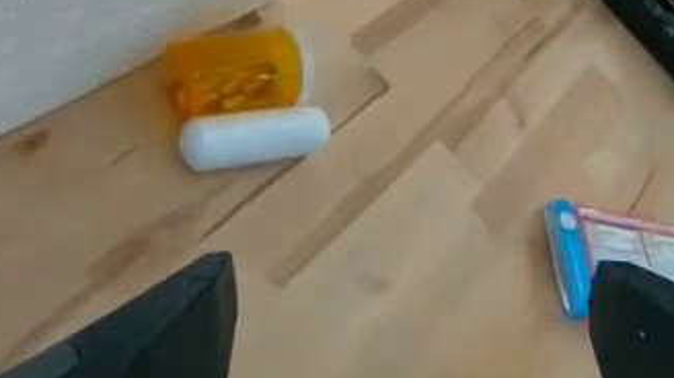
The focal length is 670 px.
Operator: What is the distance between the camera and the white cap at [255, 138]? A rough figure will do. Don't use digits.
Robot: thirty-five centimetres
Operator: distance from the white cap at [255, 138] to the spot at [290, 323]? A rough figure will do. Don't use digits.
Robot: ten centimetres
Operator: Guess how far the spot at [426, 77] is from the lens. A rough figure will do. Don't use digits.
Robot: forty-nine centimetres
